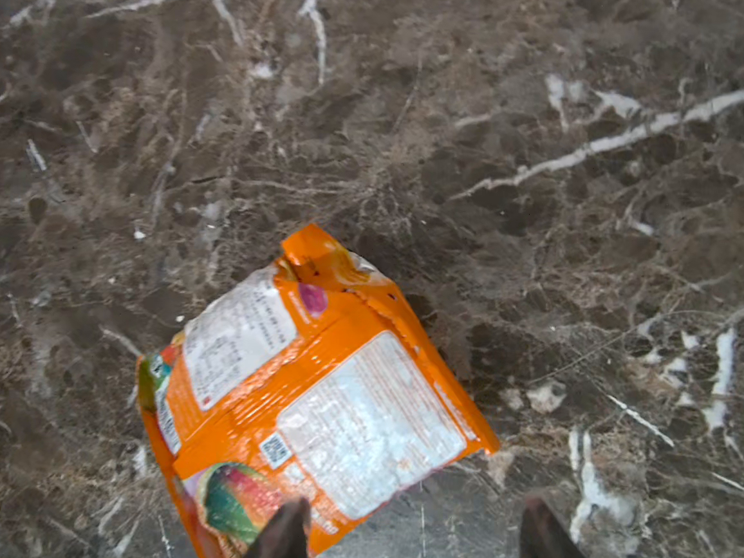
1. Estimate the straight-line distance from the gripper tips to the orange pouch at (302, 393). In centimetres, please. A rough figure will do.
10
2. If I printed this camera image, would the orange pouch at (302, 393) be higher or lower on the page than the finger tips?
higher
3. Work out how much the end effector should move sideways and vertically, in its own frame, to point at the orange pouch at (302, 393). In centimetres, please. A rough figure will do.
left: 4 and down: 4
